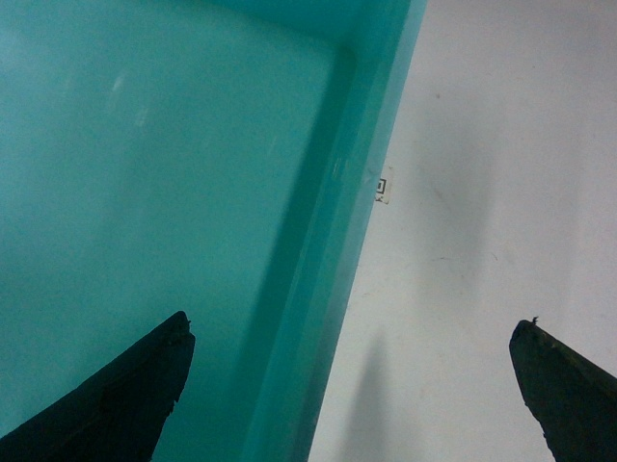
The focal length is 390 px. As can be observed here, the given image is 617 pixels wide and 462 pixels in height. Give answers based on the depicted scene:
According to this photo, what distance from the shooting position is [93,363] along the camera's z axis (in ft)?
0.506

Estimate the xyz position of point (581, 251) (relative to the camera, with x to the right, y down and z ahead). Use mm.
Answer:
(124, 7, 181)

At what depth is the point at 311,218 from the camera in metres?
0.170

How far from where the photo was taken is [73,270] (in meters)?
0.161

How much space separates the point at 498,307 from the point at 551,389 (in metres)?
0.090

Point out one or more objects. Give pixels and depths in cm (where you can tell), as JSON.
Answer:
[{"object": "grey table", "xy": [501, 144], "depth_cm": 19.0}, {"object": "small square tag", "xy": [384, 185]}]

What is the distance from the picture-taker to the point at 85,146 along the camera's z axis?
0.171 metres

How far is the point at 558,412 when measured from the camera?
0.083m

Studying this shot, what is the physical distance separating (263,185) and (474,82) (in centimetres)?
12.0

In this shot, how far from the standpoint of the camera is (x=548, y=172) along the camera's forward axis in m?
0.189

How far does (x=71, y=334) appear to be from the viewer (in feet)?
0.512

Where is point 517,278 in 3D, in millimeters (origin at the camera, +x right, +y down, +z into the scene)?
(90, 19, 174)

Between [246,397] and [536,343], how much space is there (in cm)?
10.8

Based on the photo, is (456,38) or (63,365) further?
(456,38)

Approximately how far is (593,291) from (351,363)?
116mm

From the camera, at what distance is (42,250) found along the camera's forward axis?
162 millimetres
